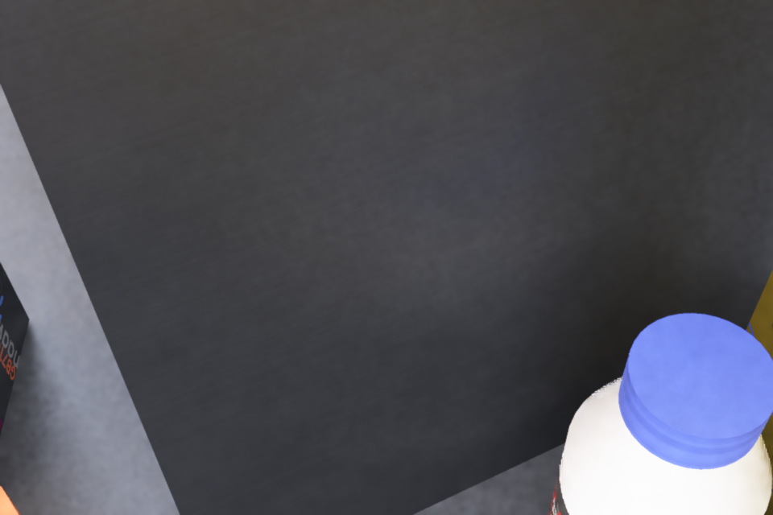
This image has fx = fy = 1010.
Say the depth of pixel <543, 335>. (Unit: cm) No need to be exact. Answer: 27
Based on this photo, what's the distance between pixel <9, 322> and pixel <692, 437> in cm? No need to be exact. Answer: 24
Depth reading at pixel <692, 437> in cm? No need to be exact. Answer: 20
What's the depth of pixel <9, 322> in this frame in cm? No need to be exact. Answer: 35
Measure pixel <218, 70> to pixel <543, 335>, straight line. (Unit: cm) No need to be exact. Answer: 14
